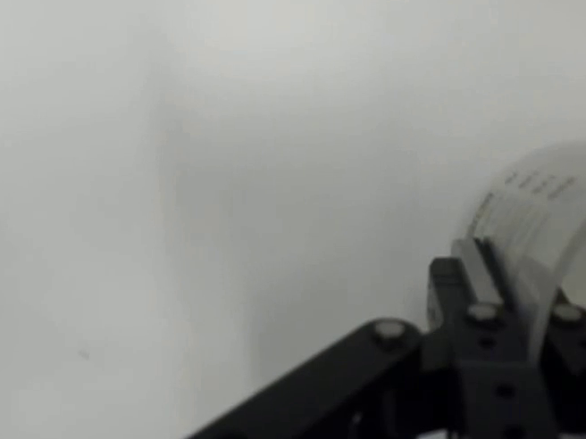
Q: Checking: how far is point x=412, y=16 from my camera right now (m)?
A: 0.204
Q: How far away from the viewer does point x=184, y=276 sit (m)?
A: 0.218
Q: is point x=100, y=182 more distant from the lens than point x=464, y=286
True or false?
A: true
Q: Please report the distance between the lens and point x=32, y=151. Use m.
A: 0.216
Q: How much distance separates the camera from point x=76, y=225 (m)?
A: 0.219
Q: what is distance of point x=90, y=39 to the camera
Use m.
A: 0.211
